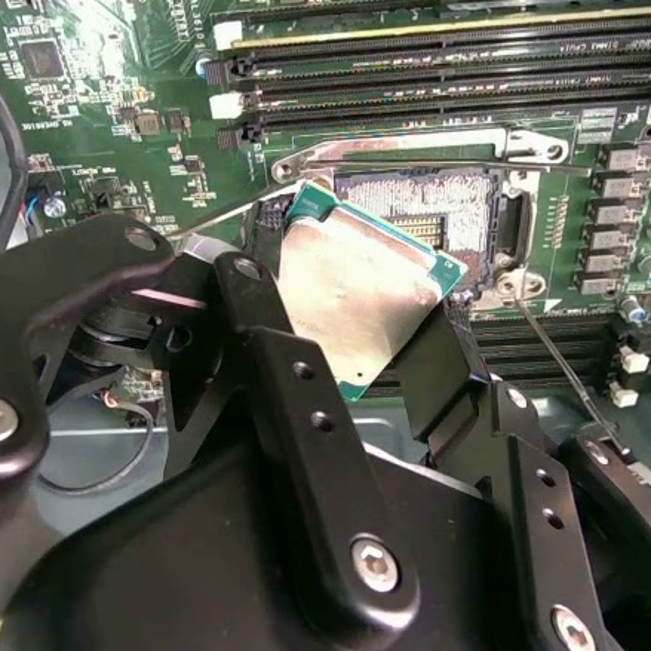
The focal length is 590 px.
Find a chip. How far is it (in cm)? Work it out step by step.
Location: (40, 57)
Edges: (23, 61), (61, 58)
Size in the image = sqrt((61 - 23)^2 + (61 - 58)^2) = 38 px
Real size: about 1.3 cm
Distance = focal length * real size / size in the image = 590 * 1.3 / 38 = 20.2 cm
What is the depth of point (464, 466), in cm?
11.4
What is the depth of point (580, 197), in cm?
21.3
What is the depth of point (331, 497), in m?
0.069
